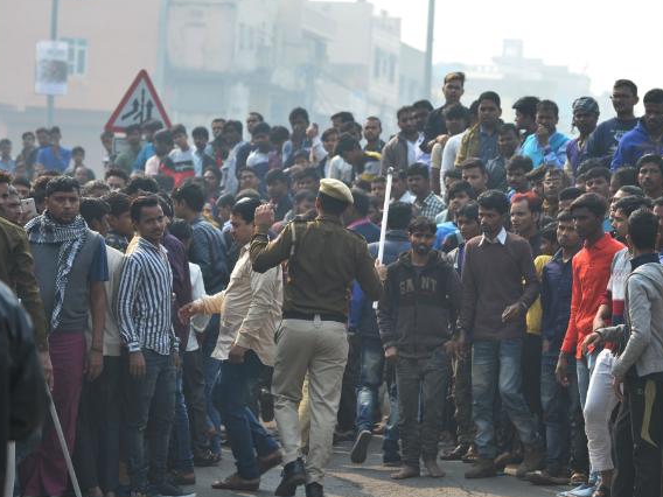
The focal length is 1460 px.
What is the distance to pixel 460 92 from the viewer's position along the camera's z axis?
17246 millimetres

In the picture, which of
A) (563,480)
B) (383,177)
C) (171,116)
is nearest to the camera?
(563,480)

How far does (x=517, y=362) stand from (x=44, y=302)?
3820mm

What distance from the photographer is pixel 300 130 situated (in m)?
20.4

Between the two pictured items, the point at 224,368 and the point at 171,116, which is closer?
the point at 224,368

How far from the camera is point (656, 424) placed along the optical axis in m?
8.77

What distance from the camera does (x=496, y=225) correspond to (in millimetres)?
11352

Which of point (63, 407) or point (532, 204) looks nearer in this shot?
point (63, 407)

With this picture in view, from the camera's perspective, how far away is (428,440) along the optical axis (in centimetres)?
1118

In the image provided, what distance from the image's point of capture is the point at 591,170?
12605 mm

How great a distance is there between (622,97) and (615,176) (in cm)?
166

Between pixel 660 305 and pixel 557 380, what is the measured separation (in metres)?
2.10

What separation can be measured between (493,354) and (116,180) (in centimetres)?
441

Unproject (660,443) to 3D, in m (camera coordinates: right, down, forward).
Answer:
(1.97, 1.17, 8.76)

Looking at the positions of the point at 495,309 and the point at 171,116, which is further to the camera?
the point at 171,116

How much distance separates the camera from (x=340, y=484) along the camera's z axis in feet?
35.5

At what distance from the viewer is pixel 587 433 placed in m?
9.84

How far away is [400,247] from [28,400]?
8.08 meters

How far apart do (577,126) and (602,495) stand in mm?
5392

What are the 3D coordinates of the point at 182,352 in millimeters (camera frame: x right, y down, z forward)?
(-1131, 794, 11149)

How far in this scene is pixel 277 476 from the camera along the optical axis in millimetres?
11226

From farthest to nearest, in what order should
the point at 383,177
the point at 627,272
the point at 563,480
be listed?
the point at 383,177 → the point at 563,480 → the point at 627,272

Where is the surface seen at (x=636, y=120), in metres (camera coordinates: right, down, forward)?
(2.91, -1.22, 13.93)
